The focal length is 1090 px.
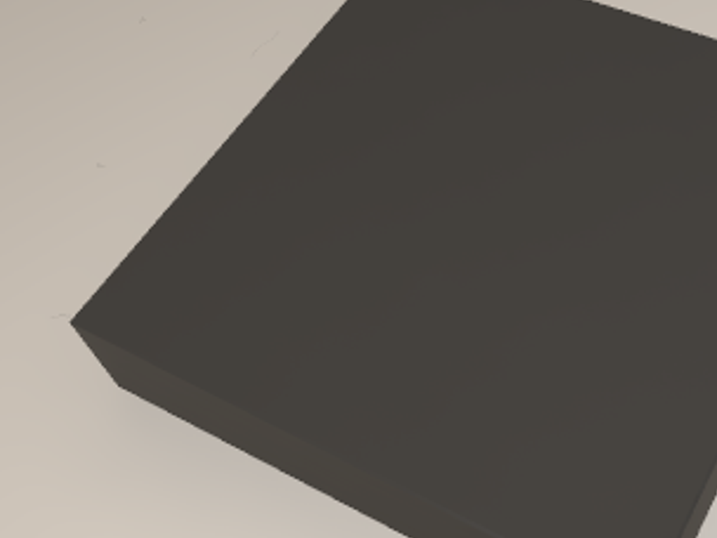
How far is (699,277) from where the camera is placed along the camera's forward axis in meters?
0.263

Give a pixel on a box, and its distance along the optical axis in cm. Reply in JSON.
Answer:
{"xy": [496, 267], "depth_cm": 27.5}

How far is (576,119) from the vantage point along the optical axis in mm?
299

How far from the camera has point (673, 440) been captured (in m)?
0.240

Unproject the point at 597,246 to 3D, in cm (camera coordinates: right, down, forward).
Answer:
(6.1, -0.6, 27.3)

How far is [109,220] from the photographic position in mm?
356

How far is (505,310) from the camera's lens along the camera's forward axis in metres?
0.268

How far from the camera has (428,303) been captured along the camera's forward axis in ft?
0.896

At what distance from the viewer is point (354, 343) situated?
0.888 feet

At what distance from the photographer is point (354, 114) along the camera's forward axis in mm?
314
